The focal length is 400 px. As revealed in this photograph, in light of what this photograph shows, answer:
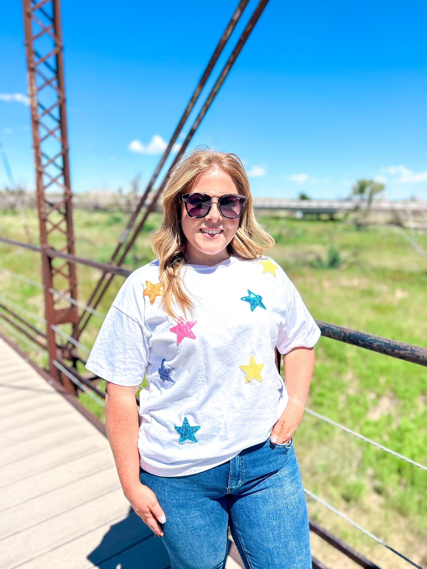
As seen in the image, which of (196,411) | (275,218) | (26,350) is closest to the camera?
(196,411)

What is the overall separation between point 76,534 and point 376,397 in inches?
295

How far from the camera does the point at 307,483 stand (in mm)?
5809

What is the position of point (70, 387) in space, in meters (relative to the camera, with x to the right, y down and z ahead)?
(-1.27, 0.91, 3.57)

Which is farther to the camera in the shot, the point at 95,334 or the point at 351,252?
the point at 351,252

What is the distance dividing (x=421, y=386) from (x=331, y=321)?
3.21 m

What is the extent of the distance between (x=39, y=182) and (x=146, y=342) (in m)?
3.49

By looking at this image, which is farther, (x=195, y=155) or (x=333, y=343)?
(x=333, y=343)

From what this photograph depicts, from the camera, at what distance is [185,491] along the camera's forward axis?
1.10m

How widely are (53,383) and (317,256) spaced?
18822mm

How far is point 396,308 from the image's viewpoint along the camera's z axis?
1301 cm

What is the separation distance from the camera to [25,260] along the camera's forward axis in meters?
17.2

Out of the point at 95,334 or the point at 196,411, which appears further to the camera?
the point at 95,334

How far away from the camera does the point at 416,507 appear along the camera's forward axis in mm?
5375

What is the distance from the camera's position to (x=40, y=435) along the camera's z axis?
8.64 ft

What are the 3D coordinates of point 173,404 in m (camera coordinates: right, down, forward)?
(-0.11, 0.33, 1.09)

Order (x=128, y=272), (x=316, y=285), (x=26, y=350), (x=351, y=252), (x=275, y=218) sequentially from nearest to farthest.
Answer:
(x=128, y=272) < (x=26, y=350) < (x=316, y=285) < (x=351, y=252) < (x=275, y=218)

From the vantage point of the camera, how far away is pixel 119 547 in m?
1.81

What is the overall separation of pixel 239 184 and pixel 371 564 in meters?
1.49

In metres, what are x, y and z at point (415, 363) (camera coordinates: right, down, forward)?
(0.62, 0.24, 1.23)

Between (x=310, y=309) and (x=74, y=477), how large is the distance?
10.6 m

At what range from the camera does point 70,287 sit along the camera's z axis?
494 centimetres

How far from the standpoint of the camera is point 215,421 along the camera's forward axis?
1079 mm
